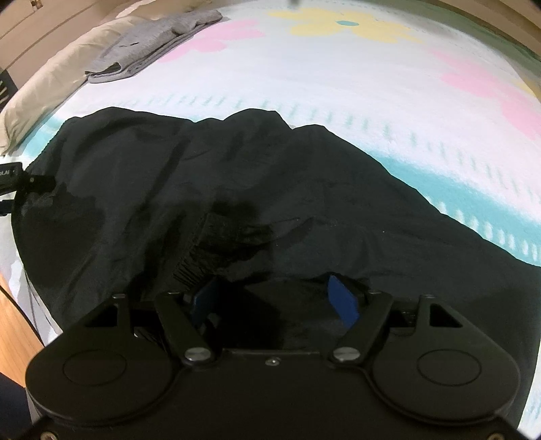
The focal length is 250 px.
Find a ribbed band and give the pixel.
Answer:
(203, 250)

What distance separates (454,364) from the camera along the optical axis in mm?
43

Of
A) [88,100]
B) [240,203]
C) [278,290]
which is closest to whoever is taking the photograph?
[278,290]

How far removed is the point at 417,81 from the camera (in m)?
0.28

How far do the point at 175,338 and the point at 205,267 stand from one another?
7.8 cm

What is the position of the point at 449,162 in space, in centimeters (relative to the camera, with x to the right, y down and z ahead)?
(17.5, -6.0, 20.0)

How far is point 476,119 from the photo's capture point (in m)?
0.23

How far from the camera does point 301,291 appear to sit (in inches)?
5.22

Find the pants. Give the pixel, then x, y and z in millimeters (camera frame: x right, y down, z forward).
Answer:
(271, 190), at (-1, -22, 164)

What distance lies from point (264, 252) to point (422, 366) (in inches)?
4.23

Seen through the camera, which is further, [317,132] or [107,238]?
[317,132]

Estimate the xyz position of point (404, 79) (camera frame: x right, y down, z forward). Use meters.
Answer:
(0.188, -0.205, 0.280)

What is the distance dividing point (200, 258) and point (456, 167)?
24.4 centimetres

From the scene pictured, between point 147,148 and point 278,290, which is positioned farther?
point 147,148

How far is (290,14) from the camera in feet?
1.51

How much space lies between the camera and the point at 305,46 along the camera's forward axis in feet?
1.13

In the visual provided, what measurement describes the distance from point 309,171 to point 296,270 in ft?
0.27

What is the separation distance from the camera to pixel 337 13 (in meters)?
0.46

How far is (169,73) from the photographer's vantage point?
0.34 m
